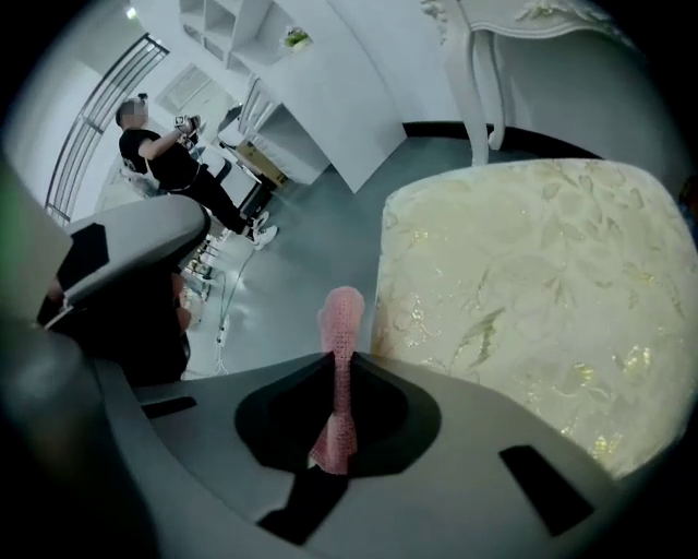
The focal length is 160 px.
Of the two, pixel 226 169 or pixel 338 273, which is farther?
pixel 226 169

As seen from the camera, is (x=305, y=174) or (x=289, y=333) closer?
(x=289, y=333)

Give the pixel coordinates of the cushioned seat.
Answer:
(534, 296)

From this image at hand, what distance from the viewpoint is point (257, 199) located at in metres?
1.75

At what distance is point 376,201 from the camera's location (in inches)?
30.87

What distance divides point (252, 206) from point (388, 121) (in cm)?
168.1

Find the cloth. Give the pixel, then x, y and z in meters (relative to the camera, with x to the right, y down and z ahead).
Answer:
[340, 329], at (-0.003, 0.036, 0.101)

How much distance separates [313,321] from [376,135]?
1046mm

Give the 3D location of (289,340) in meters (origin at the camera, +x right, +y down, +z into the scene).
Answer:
(-0.269, 0.321, 0.732)

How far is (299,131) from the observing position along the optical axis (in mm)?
988

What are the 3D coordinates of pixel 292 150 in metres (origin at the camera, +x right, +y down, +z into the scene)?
(-0.401, -0.928, 1.048)

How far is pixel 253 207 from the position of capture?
1.74 meters

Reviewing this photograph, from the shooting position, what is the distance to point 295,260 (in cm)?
96.6

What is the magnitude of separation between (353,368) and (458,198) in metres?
0.14

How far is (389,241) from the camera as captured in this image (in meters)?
0.13

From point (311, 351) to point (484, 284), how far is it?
68.6 cm

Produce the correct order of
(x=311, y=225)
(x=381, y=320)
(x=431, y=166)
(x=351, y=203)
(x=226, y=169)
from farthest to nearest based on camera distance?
(x=226, y=169) > (x=311, y=225) > (x=351, y=203) > (x=431, y=166) > (x=381, y=320)

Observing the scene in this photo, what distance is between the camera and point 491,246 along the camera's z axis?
0.259 feet

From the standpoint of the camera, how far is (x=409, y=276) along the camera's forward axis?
4.12 inches
